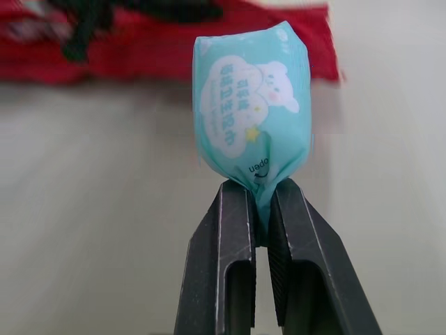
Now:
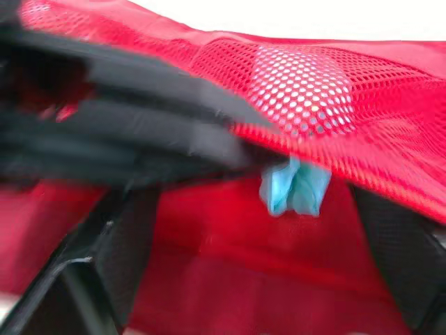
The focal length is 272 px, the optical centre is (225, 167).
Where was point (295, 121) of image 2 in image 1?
moved
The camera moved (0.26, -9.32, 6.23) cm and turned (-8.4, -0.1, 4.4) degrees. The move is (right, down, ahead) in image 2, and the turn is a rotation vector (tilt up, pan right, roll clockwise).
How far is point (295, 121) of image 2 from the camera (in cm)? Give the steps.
Match in image 1: it moved, so can't triangulate
Depth ≈ 7.7 cm
